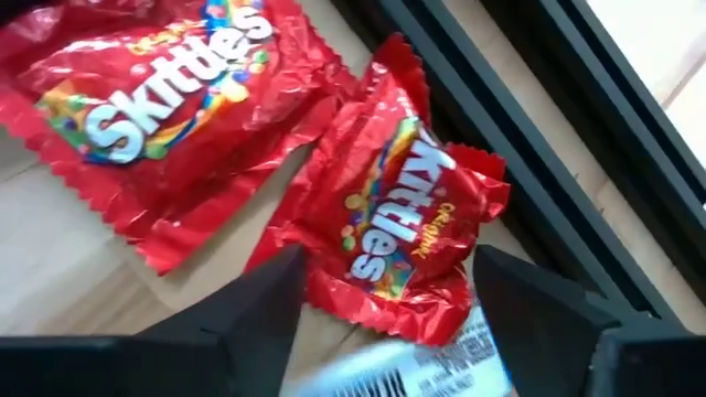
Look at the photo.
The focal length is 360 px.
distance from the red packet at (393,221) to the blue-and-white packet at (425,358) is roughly 47 mm
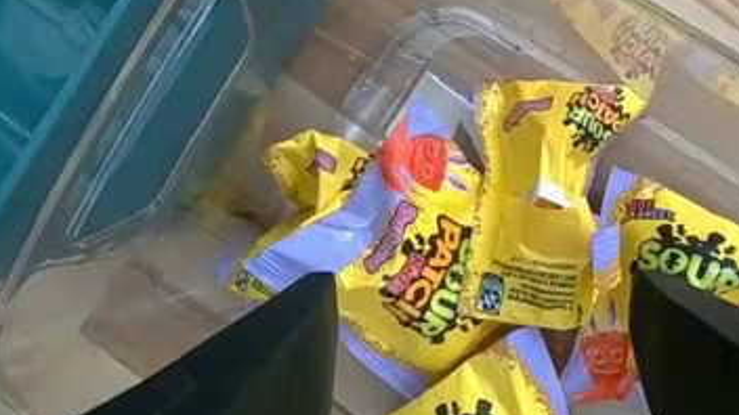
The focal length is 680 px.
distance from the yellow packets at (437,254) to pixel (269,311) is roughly 124 mm
